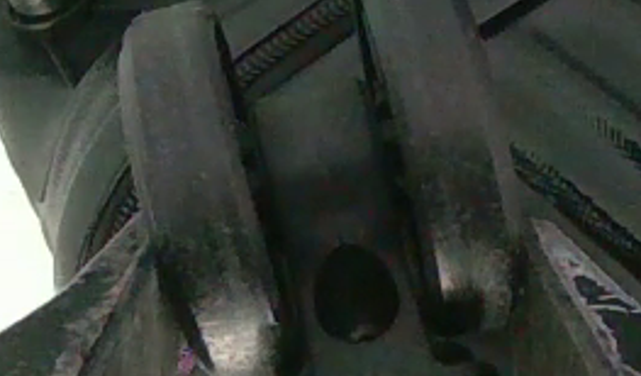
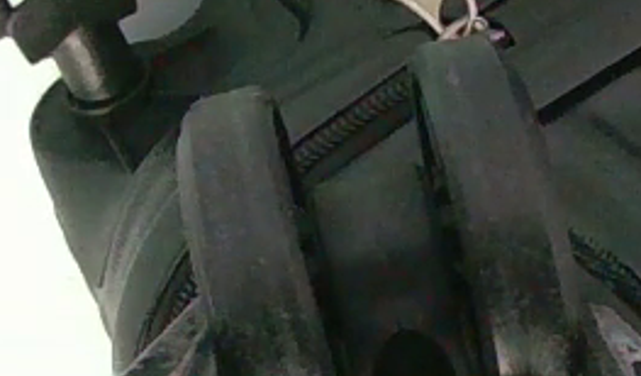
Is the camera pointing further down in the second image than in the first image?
no
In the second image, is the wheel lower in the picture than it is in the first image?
yes
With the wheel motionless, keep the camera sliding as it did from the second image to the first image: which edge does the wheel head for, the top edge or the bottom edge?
the top edge
